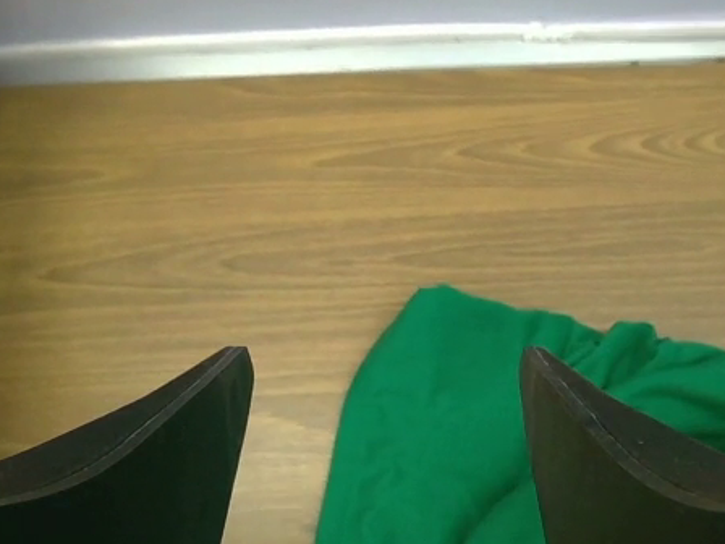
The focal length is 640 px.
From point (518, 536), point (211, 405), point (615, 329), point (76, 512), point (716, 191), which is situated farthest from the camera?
point (716, 191)

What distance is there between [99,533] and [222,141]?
0.399 metres

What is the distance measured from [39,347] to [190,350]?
0.327ft

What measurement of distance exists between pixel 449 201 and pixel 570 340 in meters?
0.122

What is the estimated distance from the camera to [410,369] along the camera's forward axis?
0.384 meters

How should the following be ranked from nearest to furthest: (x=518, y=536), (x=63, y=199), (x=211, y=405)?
1. (x=211, y=405)
2. (x=518, y=536)
3. (x=63, y=199)

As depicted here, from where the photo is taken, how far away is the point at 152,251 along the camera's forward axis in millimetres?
436

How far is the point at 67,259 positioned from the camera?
1.444 feet

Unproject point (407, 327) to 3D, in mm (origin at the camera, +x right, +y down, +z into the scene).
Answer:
(27, 34, 385)

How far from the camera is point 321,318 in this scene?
0.412 metres

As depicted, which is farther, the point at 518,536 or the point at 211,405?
the point at 518,536

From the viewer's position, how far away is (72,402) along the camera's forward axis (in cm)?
41.3

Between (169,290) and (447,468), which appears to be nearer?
(447,468)

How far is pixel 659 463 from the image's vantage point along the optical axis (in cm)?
7.8

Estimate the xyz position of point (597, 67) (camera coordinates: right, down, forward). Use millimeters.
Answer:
(169, -147, 443)

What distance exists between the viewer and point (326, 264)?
42.1 cm

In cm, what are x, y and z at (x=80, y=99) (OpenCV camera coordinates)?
(-20.4, -12.5, 47.6)

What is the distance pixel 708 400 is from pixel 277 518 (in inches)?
10.10

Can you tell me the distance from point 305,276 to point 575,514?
33.0cm

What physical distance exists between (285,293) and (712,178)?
0.297 m

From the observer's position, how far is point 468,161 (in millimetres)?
432

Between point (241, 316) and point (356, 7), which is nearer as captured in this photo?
point (241, 316)

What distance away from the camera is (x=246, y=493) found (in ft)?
1.266
